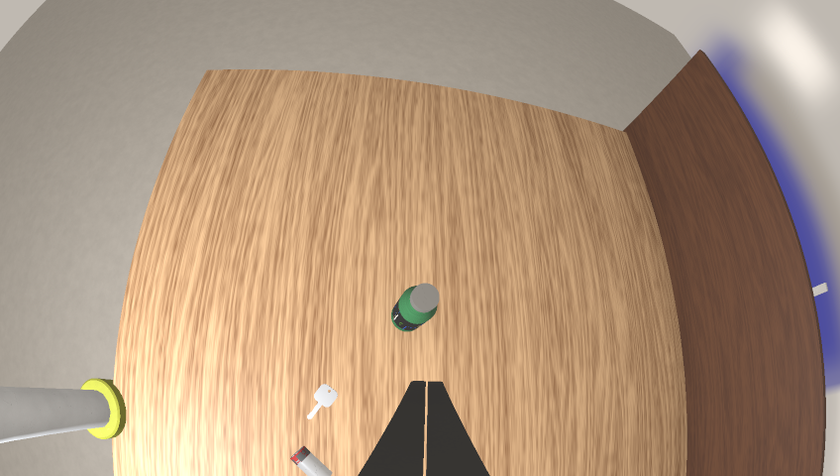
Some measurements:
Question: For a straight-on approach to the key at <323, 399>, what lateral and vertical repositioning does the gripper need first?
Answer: Translate 13.4 cm to the left and 15.1 cm down.

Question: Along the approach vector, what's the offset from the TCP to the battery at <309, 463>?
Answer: That'd be 22.2 cm.

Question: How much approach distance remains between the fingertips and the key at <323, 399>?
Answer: 27.7 cm forward.

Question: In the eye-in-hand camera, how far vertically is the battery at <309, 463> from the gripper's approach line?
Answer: Jog 21.8 cm down.

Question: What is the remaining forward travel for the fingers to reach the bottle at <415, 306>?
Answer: 24.2 cm forward.

